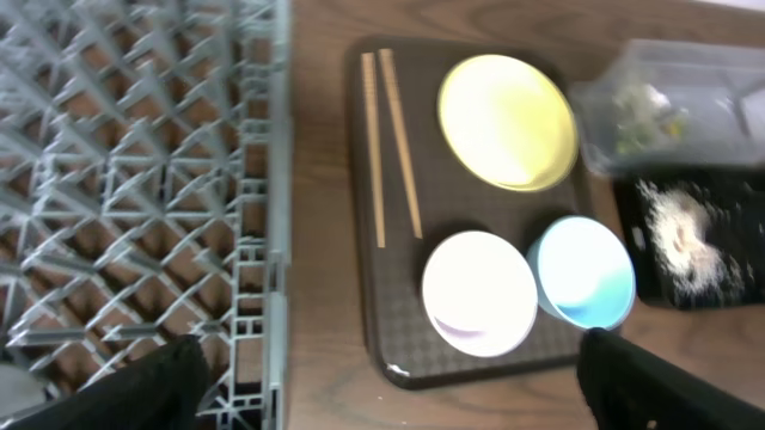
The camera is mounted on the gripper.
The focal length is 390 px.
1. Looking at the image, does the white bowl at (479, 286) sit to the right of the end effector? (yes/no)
yes
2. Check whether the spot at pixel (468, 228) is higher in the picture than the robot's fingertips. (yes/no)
Yes.
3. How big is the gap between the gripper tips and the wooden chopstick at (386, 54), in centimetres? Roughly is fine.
45 centimetres, roughly.
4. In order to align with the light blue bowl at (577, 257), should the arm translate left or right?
The light blue bowl at (577, 257)? right.
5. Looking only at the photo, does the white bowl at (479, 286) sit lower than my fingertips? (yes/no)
No.
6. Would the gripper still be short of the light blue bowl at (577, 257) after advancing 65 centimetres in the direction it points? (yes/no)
no
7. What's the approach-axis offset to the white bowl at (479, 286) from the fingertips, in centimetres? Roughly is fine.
Close to 28 centimetres.
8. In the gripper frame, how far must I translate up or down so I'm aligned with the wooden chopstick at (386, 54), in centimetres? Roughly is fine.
It's 4 centimetres up in the gripper's frame.
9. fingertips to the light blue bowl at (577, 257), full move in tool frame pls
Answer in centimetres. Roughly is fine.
You'd move 23 centimetres right, 17 centimetres down and 32 centimetres forward.
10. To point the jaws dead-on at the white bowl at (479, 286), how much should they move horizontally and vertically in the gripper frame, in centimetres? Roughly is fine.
The alignment correction needed for the white bowl at (479, 286) in the end effector's frame is 10 centimetres right and 18 centimetres down.
